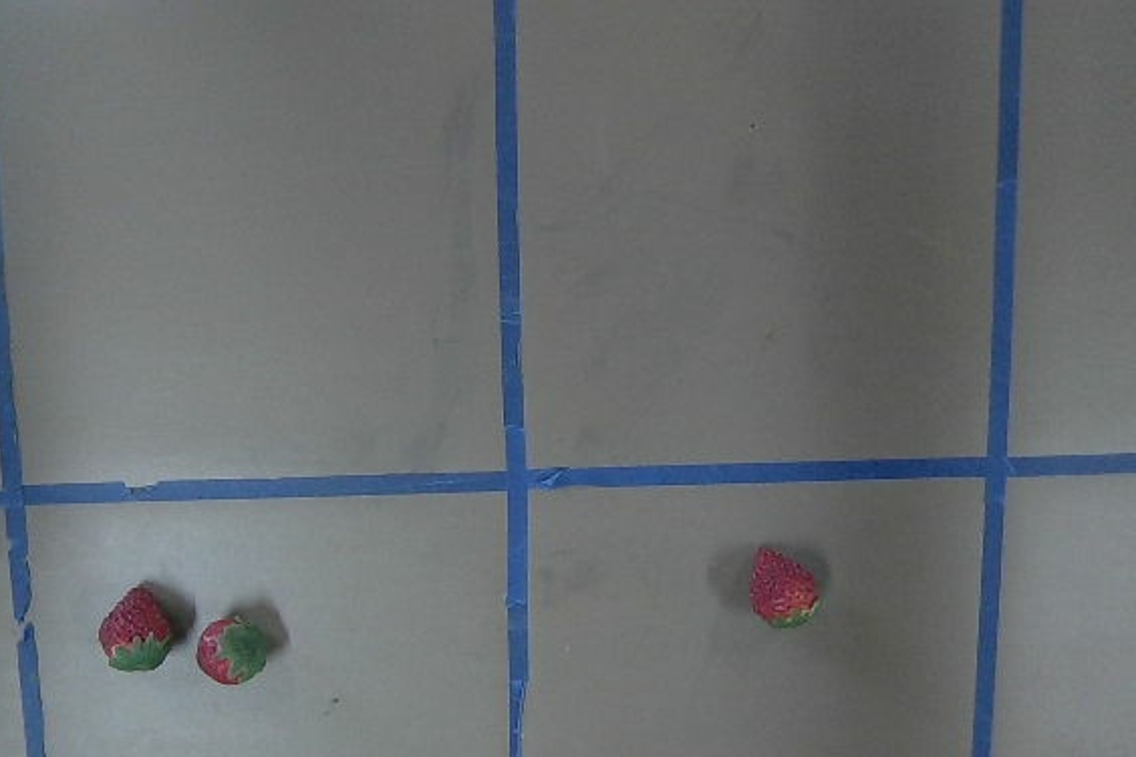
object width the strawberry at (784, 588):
0.029m
